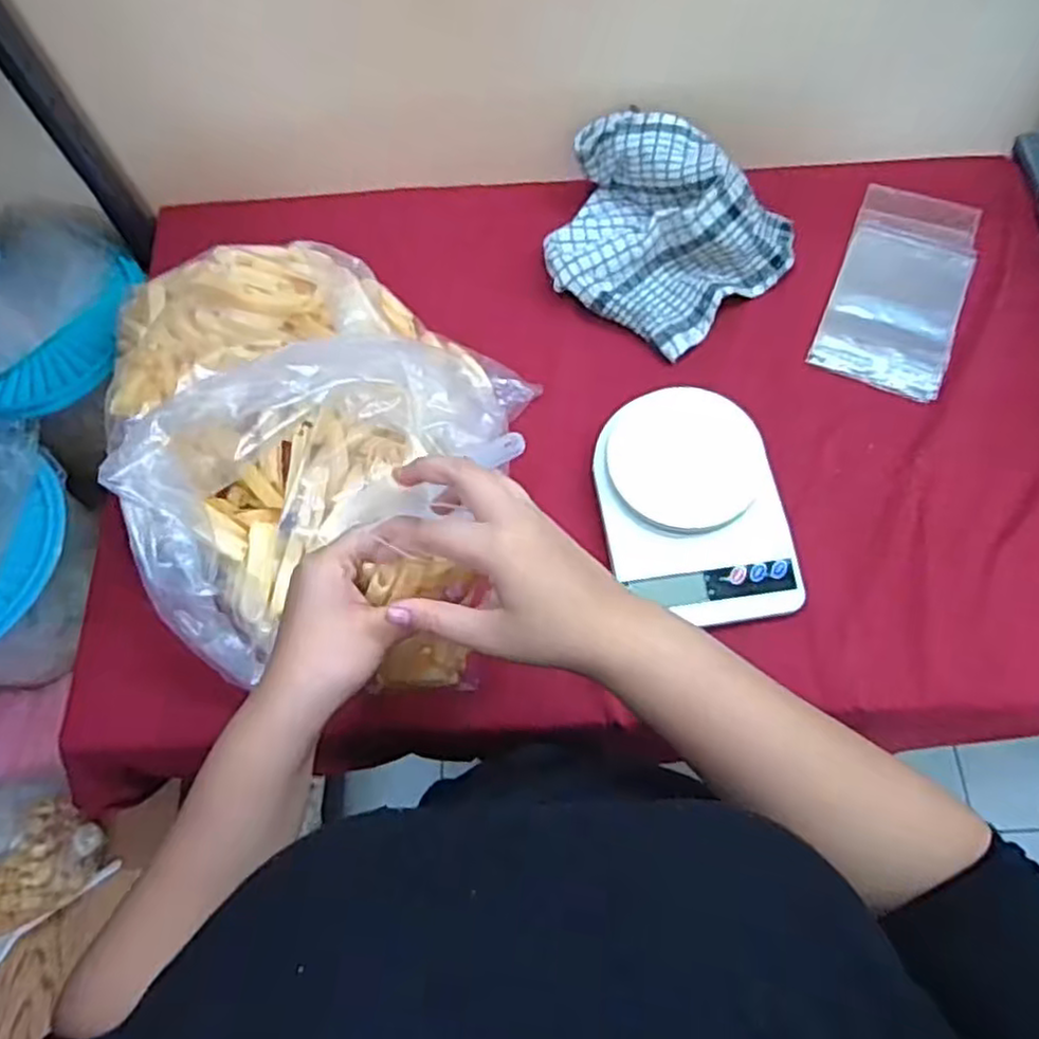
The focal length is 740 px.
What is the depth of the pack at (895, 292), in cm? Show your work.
Edges: (933, 197), (870, 386)
Real size ≈ 16.8 cm
Size in pixels = √((933 − 870)² + (386 − 197)²) = 199 px
Distance from the camera = focal length × real size / size in pixels = 740 × 16.8 / 199 = 62.5 cm
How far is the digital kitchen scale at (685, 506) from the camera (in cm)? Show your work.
Edges: (666, 387), (723, 626)
Real size ≈ 18.0 cm
Size in pixels = √((723 − 666)² + (626 − 387)²) = 246 px
Distance from the camera = focal length × real size / size in pixels = 740 × 18.0 / 246 = 54.1 cm
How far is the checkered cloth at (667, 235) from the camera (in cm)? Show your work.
Edges: (592, 121), (757, 297)
Real size ≈ 20.1 cm
Size in pixels = √((757 − 592)² + (297 − 121)²) = 241 px
Distance from the camera = focal length × real size / size in pixels = 740 × 20.1 / 241 = 61.7 cm
